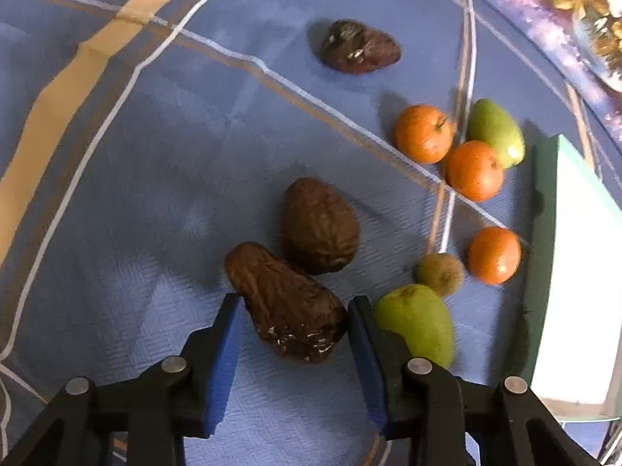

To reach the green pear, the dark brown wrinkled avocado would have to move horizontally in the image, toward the right.
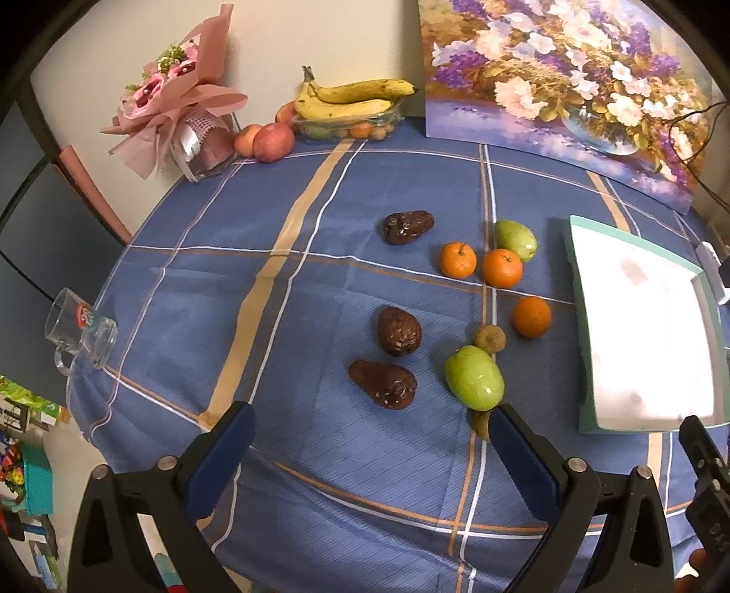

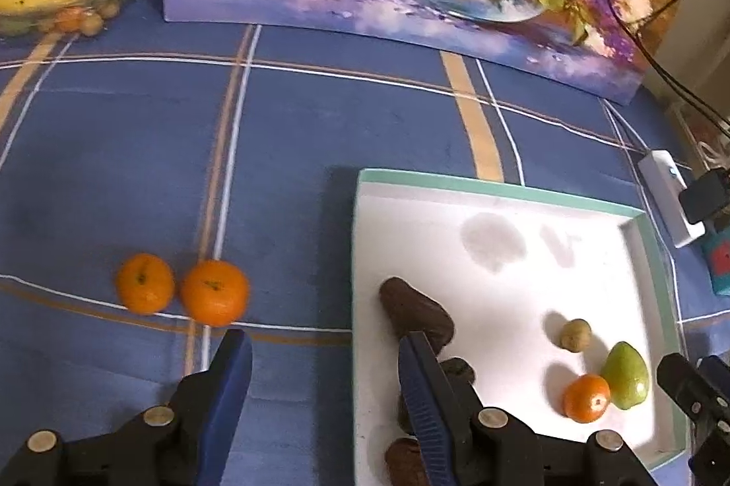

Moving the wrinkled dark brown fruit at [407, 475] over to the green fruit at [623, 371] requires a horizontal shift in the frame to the right.
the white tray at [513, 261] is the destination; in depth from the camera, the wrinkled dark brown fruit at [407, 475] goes farther
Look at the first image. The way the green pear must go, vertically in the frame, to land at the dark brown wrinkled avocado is down.
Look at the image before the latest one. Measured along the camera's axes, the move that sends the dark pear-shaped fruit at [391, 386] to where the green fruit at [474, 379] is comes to 5.7 cm right, 0.6 cm up and 1.4 cm back.
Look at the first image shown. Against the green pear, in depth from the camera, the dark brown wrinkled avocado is closer.
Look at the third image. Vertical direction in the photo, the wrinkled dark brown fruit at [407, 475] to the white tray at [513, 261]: up.
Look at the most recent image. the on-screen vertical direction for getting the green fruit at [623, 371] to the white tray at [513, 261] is up
